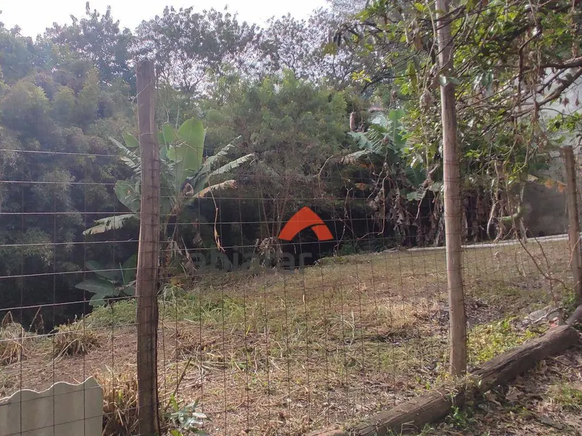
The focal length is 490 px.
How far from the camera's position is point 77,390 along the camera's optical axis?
2.09m

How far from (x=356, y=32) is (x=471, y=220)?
612 centimetres

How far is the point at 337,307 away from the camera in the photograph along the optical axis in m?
5.31

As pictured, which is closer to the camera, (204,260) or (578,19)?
(578,19)

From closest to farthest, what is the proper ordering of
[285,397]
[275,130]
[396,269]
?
[285,397] → [396,269] → [275,130]

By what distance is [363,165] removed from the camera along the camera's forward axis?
9.52 metres

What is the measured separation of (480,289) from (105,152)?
6.54 m

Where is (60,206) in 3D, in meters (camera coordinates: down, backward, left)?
(-0.20, -7.94, 3.92)

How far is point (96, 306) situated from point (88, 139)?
3.54 m

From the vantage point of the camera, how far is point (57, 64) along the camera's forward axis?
10013 millimetres

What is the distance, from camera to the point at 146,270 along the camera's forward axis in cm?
230

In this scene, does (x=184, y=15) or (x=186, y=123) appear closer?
(x=186, y=123)

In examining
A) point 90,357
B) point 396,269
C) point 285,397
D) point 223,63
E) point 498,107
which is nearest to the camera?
point 285,397

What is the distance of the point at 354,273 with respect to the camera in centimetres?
713

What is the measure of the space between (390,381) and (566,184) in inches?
124

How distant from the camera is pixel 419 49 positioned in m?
3.90

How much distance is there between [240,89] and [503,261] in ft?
19.9

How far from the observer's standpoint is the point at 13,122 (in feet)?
25.2

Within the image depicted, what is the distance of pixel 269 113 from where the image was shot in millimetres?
10000

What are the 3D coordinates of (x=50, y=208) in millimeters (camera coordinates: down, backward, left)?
(-166, -7890, 4085)

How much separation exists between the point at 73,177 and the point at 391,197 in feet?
19.5

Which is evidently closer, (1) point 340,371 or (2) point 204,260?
(1) point 340,371

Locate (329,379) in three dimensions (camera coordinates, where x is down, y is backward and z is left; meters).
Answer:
(1.12, -3.44, -0.25)
